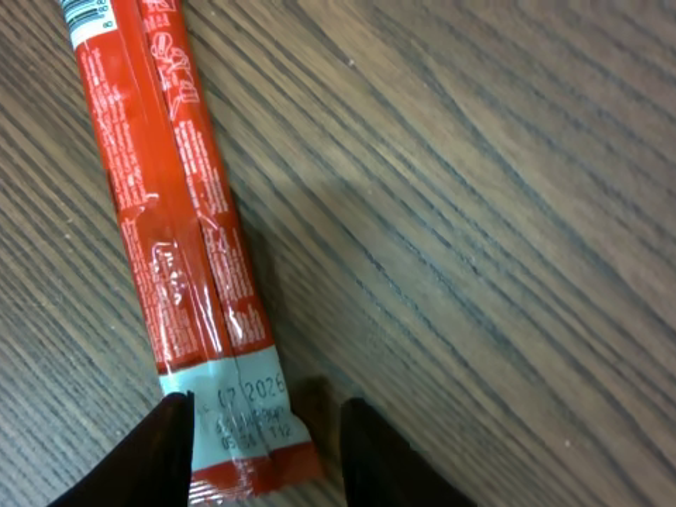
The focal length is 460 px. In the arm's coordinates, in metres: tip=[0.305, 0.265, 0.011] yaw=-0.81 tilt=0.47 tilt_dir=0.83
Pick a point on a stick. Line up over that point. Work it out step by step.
Stick: pixel (183, 240)
Where the gripper would land: (272, 400)
Error right in the picture ≈ -0.021 m
Error up in the picture ≈ 0.038 m
Picture right, in the arm's axes = (cos(yaw), sin(yaw)) = (cos(-0.81), sin(-0.81)) = (0.689, -0.724)
Picture up, in the arm's axes = (-sin(yaw), cos(yaw)) = (0.724, 0.689)
Move = error right × picture right + error up × picture up = -0.021 × (0.689, -0.724) + 0.038 × (0.724, 0.689) = (0.013, 0.041) m
Target = tip + move = (0.305, 0.265) + (0.013, 0.041) = (0.318, 0.306) m
Distance to move = √(0.013² + 0.041²) = 0.043 m
Lined up before moving (within 0.02 m)? 0.043 ≥ 0.02, so no
